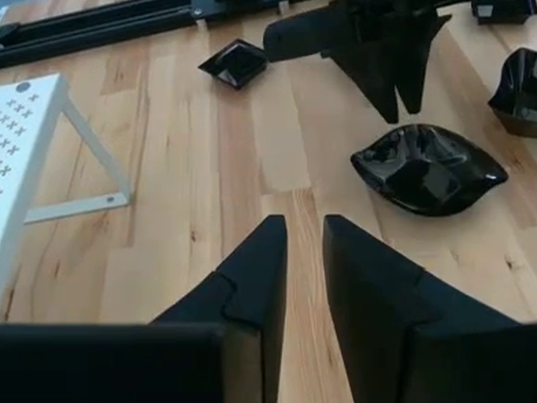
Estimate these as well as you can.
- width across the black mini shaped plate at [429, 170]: 7.7 cm.
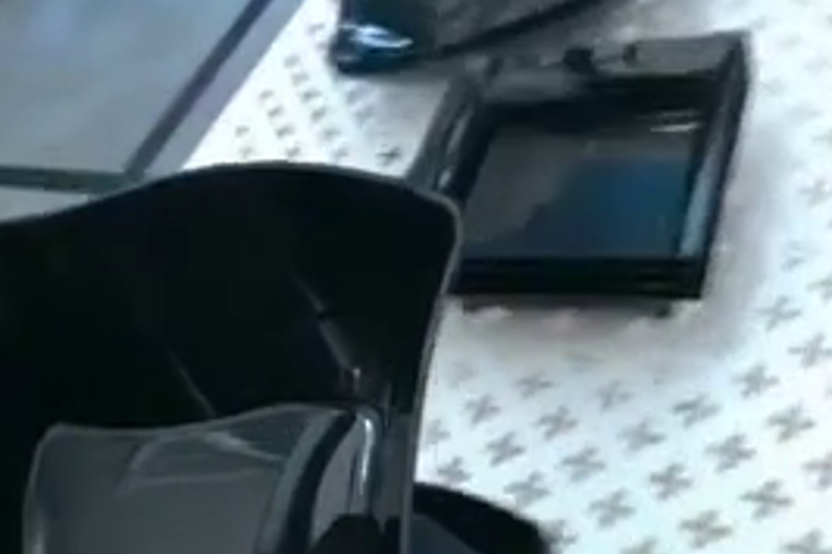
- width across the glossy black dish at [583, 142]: 6.4 cm.
